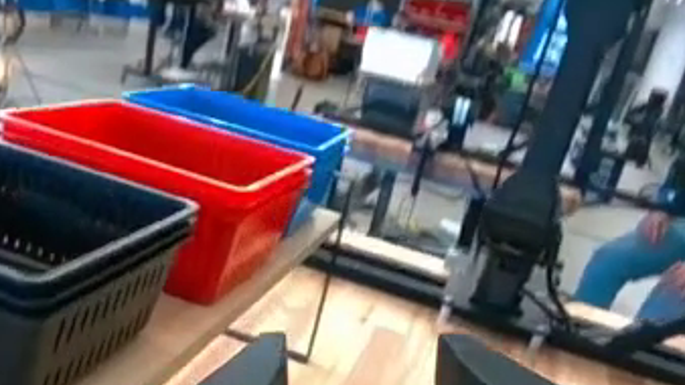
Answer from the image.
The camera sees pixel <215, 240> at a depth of 34.3 cm.
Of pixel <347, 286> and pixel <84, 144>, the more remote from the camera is pixel <347, 286>.
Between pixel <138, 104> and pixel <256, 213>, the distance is 19.4 cm.
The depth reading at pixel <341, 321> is 71.0 cm.
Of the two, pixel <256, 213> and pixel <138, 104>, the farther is pixel <138, 104>.
